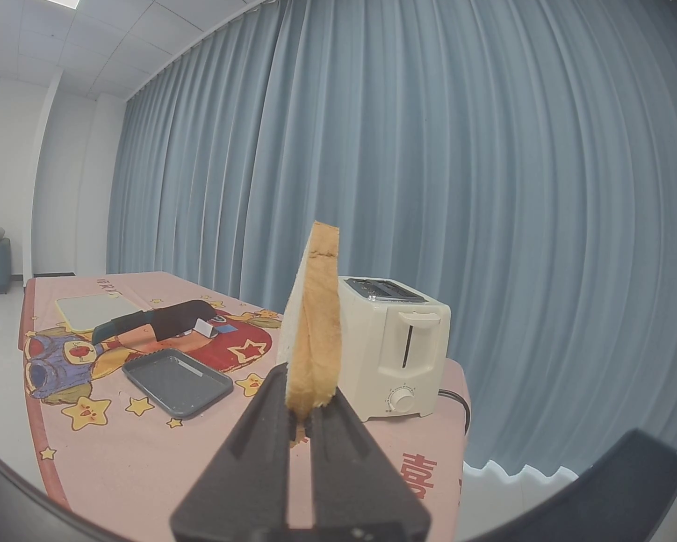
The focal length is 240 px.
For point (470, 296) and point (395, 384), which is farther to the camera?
point (470, 296)

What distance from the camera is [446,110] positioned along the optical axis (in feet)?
2.786

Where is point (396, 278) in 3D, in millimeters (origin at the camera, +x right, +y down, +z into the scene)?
(242, 31, 1020)

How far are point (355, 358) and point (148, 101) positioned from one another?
11.681ft

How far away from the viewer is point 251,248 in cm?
129.9

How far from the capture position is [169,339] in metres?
0.405

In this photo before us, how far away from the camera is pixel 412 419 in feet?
1.021

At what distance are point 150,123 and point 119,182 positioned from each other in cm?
104.2

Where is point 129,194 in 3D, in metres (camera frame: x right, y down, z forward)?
(-2.461, -0.862, 2.131)

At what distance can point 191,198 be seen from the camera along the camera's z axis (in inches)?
60.99

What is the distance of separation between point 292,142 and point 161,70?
2.583 meters

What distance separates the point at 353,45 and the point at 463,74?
0.608 meters

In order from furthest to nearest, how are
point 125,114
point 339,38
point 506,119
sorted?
point 125,114, point 339,38, point 506,119

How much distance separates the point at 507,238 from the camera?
848 millimetres

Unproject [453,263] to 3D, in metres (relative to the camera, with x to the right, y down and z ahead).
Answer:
(0.457, -0.025, 0.932)

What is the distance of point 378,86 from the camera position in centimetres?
99.3

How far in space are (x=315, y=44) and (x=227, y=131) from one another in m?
0.804

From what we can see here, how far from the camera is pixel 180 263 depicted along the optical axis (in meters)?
1.666

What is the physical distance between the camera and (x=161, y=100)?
5.924ft

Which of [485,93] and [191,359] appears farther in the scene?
[485,93]

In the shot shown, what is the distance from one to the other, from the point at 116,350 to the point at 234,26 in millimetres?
2498

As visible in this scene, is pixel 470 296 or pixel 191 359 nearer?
pixel 191 359

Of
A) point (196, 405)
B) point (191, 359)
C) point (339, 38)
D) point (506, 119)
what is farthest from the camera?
point (339, 38)
